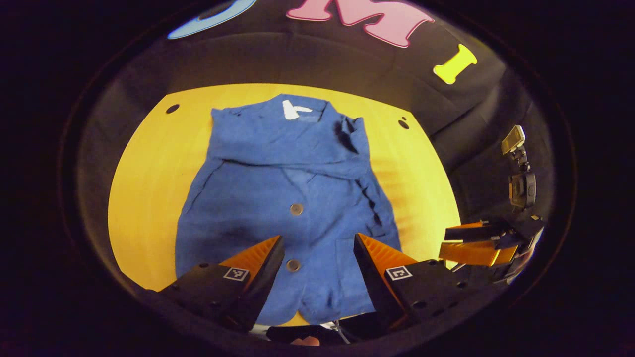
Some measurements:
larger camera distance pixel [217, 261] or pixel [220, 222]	Pixel [220, 222]
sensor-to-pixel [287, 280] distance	21 centimetres
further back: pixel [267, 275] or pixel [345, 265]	Pixel [345, 265]
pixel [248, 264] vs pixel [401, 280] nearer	Pixel [401, 280]
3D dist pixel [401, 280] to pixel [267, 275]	9 centimetres
